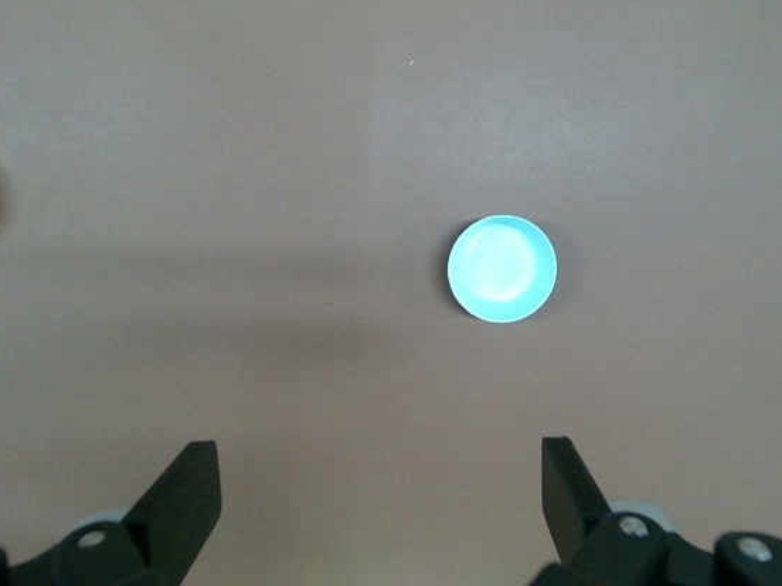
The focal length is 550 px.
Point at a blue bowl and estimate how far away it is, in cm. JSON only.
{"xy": [503, 268], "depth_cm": 64.0}
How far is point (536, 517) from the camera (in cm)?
68.1
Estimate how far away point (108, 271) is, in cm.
65.4
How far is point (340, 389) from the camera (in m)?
0.667
